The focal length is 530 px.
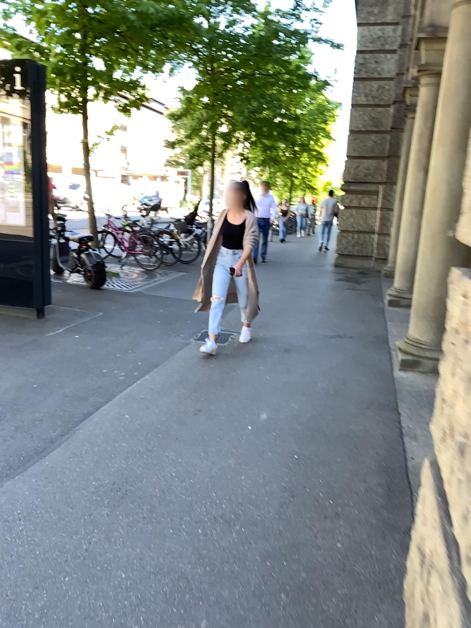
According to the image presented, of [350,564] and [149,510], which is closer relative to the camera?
[350,564]

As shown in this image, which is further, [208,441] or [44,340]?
[44,340]

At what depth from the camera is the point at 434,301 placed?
469cm

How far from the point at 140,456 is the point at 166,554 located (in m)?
0.83

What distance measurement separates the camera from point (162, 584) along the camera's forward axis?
1914 mm

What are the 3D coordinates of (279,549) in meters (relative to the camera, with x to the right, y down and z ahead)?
(0.18, 0.97, 2.14)

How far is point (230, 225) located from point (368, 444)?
2469 millimetres

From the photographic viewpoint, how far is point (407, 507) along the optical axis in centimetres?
246

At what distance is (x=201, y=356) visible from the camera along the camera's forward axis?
481 centimetres

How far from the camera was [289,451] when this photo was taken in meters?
2.98

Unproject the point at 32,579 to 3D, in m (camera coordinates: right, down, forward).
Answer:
(-0.74, 0.97, 1.91)

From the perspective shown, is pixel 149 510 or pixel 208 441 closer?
pixel 149 510

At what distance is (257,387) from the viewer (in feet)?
13.2

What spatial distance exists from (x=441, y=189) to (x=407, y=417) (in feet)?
6.40

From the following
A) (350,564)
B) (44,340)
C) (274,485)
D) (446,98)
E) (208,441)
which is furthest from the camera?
(44,340)

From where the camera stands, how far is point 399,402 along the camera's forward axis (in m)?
3.78

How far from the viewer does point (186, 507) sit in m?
2.39

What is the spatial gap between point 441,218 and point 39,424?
3.39m

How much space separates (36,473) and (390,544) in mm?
1688

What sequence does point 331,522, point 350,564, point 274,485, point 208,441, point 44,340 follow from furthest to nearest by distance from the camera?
point 44,340 → point 208,441 → point 274,485 → point 331,522 → point 350,564

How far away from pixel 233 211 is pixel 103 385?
6.44 ft

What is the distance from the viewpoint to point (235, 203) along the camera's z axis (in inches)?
187

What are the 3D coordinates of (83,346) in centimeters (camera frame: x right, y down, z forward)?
(-138, 30, 475)
